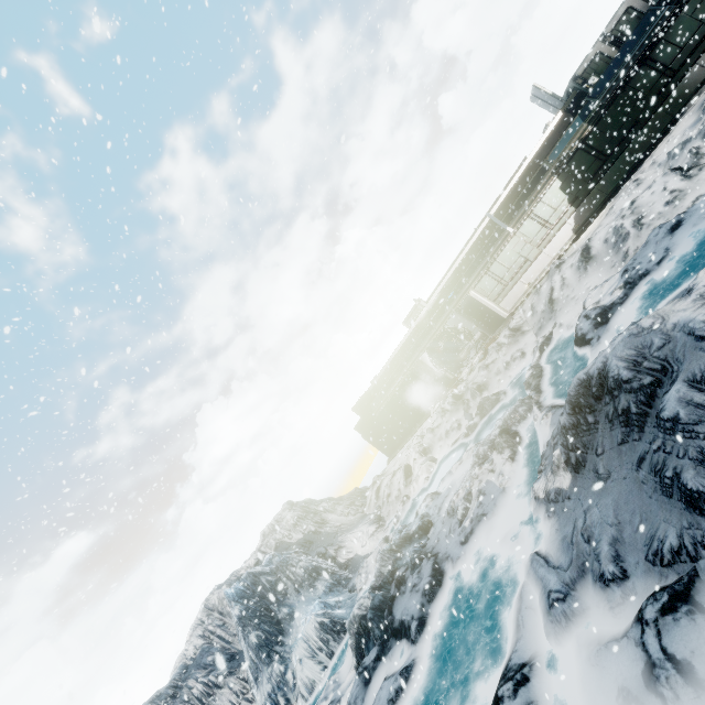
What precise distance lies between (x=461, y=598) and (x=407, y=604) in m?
2.10

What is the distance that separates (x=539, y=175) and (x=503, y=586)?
25037 mm

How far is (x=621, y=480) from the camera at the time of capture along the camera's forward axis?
6047mm

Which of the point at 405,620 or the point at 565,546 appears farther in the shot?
the point at 405,620

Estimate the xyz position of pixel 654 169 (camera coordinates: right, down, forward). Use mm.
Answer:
(12941, -7849, 15086)

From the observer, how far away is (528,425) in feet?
39.3

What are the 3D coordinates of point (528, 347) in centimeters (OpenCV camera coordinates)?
(838, -24, 1681)

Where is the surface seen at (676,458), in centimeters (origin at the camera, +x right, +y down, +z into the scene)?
(461, 151, 501)

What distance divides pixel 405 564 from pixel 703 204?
49.0 feet

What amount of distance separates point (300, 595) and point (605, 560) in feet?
59.8

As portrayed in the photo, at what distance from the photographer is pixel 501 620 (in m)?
7.52

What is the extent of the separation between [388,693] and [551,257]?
19869mm

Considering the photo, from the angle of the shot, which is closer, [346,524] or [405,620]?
[405,620]

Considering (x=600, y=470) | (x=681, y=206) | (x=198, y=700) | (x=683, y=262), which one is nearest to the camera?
(x=600, y=470)

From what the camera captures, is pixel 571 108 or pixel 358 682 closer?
pixel 358 682

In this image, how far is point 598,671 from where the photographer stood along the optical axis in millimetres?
4914

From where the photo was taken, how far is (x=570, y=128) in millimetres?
17922

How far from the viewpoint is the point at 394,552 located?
13141mm

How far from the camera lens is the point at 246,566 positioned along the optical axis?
25172 mm

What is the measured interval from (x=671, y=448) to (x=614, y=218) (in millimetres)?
14118

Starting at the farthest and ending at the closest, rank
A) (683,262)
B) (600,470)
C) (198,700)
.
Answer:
(198,700)
(683,262)
(600,470)

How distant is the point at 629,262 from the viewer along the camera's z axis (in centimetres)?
1242

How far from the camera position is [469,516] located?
11.0 metres
